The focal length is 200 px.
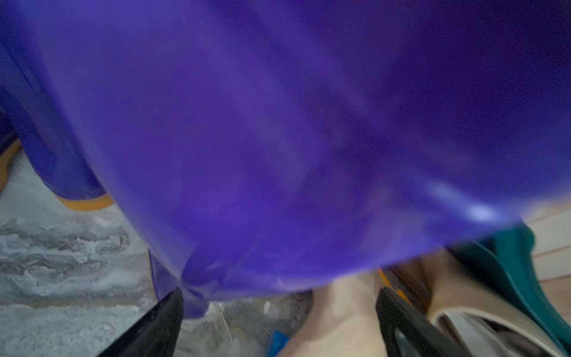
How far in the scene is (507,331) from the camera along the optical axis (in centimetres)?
18.8

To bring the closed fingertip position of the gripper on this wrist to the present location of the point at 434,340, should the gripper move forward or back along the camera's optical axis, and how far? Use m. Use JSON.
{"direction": "back", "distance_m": 0.034}

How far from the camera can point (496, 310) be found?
16.2 cm

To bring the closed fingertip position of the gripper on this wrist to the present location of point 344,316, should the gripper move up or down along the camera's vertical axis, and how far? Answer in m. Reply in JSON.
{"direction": "down", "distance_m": 0.072}

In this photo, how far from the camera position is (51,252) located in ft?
0.621

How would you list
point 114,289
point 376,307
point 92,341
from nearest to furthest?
point 376,307 < point 92,341 < point 114,289

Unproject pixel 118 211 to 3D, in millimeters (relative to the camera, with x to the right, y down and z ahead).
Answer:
(-186, 30, 230)

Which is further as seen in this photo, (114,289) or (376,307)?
(114,289)

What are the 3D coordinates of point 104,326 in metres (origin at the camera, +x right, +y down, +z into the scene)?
(-0.157, 0.120, 0.177)

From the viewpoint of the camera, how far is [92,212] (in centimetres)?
21.9

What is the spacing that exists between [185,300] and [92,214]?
145 millimetres

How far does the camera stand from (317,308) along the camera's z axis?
210 mm

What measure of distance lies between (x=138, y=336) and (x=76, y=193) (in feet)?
0.650

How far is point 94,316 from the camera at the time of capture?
17.8 cm

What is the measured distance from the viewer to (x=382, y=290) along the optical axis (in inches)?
3.51

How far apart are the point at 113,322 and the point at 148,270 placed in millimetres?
46

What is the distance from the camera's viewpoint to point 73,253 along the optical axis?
19.5cm

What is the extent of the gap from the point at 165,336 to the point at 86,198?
0.196 m

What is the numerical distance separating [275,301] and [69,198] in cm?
24.0

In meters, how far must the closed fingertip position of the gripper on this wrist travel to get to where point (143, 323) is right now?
0.055

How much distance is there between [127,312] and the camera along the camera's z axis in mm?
188

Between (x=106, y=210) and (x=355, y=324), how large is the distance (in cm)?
29.0

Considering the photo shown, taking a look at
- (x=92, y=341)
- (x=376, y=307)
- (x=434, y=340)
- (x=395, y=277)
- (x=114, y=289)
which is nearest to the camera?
(x=434, y=340)

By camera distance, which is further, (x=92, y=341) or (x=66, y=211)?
(x=66, y=211)

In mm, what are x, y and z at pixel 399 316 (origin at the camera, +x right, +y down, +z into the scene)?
(46, 48, 76)

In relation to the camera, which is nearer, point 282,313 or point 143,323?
point 143,323

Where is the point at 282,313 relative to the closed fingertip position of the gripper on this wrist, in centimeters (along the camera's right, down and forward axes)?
(0.3, 9.8, 14.7)
